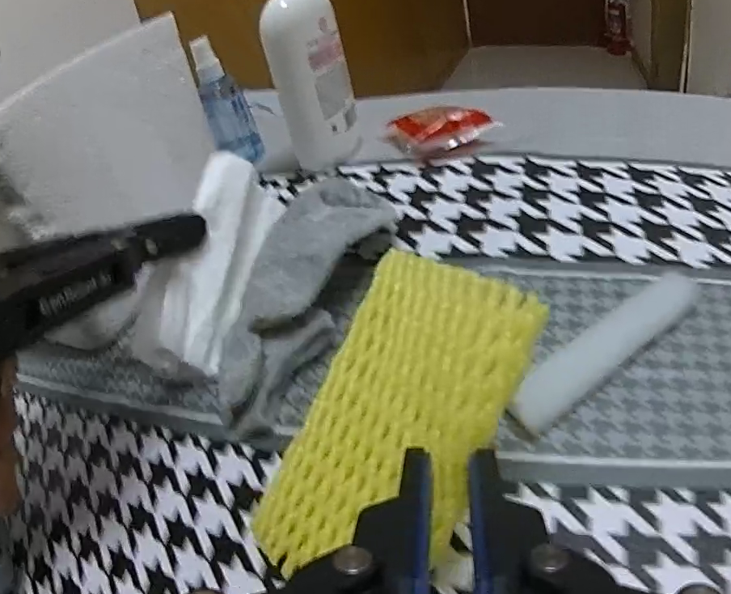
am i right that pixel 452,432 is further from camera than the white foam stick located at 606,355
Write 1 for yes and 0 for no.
0
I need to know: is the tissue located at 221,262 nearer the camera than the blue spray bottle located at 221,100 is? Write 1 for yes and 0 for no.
1
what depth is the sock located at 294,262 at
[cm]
23.4
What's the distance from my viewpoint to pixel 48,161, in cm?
22.6
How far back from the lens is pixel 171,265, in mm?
229
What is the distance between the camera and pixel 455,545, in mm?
146
